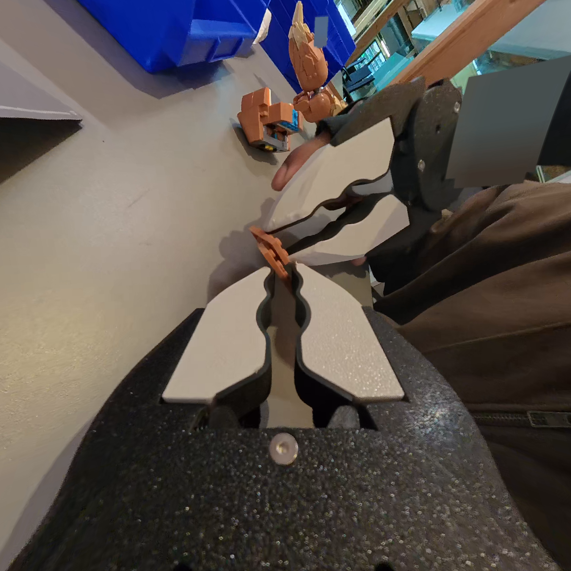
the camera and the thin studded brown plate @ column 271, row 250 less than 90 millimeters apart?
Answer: No
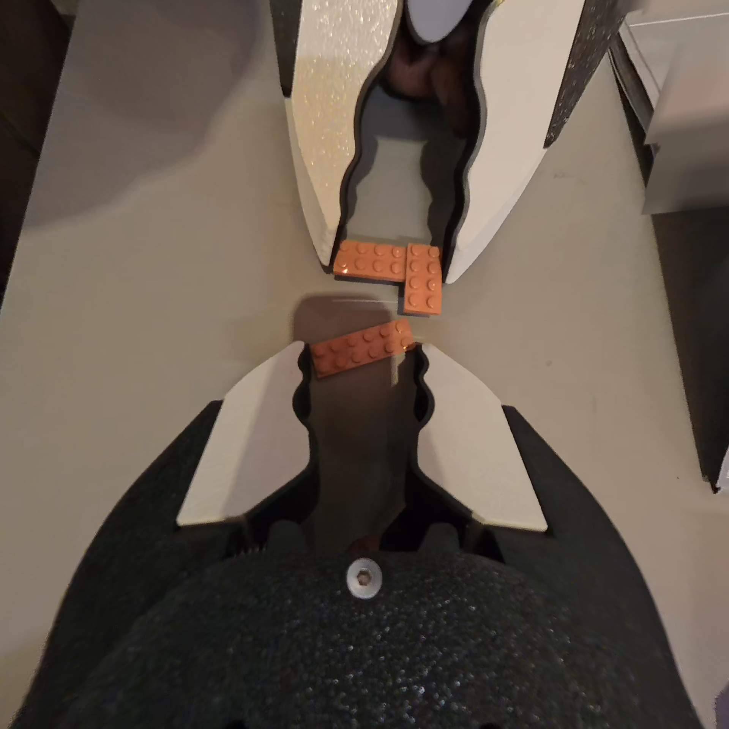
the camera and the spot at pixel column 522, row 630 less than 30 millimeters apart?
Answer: No
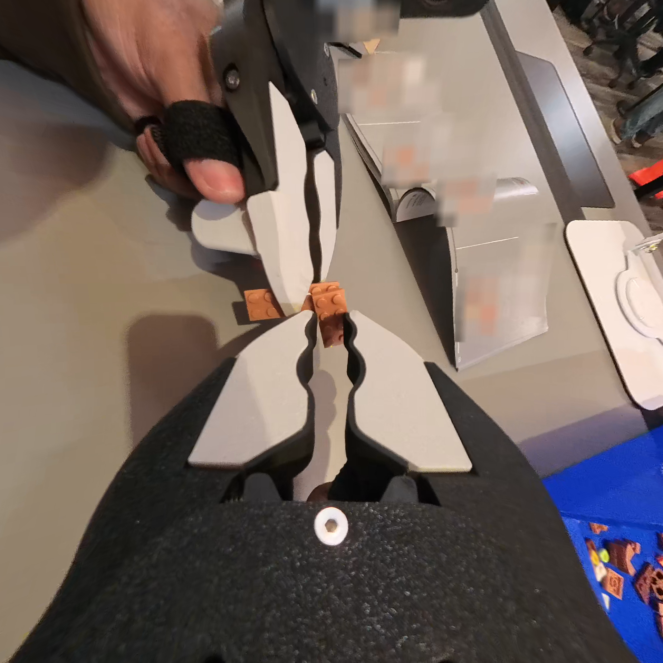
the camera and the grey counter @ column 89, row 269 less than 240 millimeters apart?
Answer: Yes
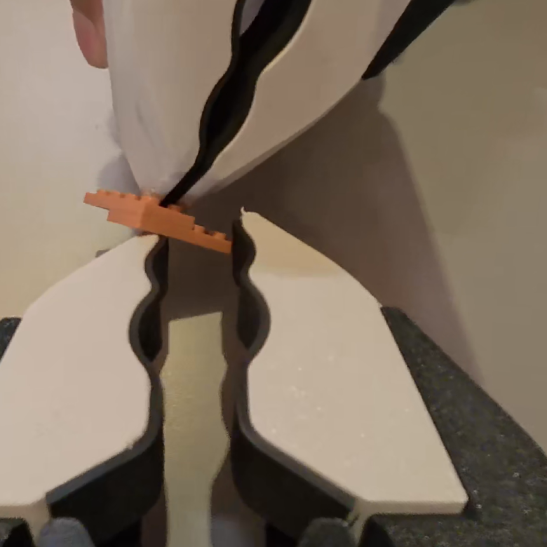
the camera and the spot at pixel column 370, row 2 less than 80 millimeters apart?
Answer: No
